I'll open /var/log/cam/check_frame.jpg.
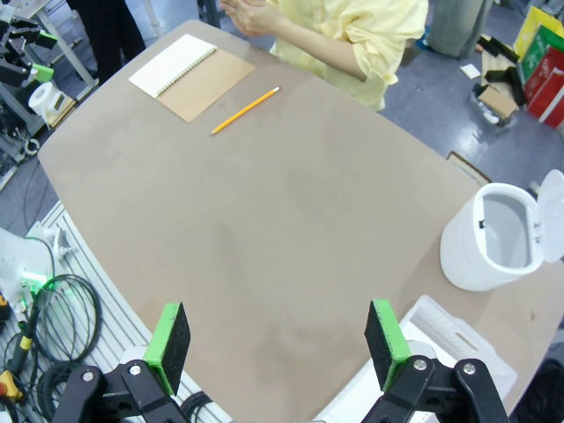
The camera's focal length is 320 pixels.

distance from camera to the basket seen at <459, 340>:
40.4 centimeters
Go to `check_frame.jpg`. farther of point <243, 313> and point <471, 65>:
point <471, 65>
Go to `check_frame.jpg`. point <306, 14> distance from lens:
64.6 centimeters
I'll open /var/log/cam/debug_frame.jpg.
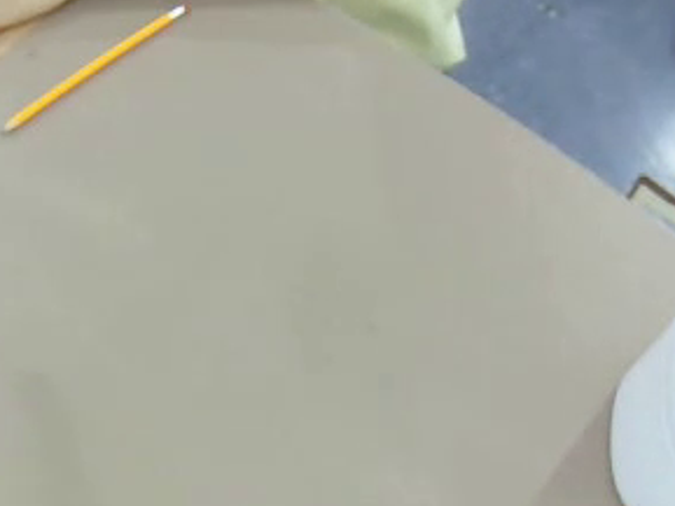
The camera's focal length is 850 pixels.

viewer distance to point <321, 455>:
50.8 centimeters
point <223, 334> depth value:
54.1 centimeters
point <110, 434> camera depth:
50.4 centimeters
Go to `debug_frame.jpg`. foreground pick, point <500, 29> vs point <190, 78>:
point <190, 78>
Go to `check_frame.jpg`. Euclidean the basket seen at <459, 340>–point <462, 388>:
41.0 centimeters
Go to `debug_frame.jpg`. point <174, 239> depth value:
57.2 centimeters
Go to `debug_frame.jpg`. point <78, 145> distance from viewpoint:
60.4 centimeters
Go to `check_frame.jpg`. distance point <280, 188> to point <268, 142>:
10.3 centimeters
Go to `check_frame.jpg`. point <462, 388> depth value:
7.7 centimeters
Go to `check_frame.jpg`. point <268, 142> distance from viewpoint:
60.4 centimeters
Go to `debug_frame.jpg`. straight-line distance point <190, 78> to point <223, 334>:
21.6 centimeters
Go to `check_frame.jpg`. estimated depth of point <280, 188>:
56.6 centimeters
